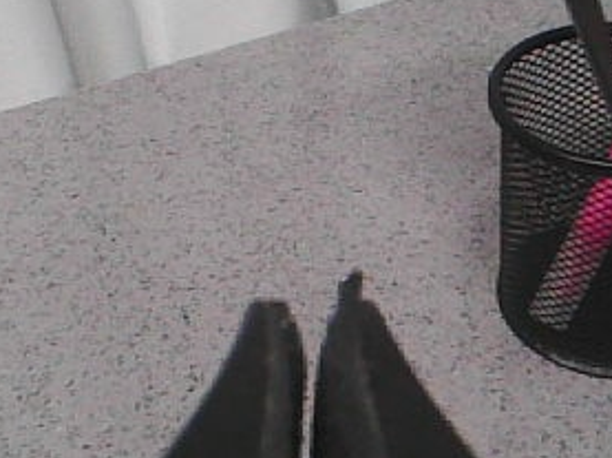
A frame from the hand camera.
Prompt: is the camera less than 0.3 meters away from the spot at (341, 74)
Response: no

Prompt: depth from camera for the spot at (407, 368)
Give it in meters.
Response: 0.099 meters

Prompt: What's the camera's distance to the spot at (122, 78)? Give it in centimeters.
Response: 57.6 centimeters

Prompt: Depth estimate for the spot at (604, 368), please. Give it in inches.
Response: 15.4 inches

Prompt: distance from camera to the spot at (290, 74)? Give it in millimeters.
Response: 565 millimeters

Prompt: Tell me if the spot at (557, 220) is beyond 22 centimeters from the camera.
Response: yes

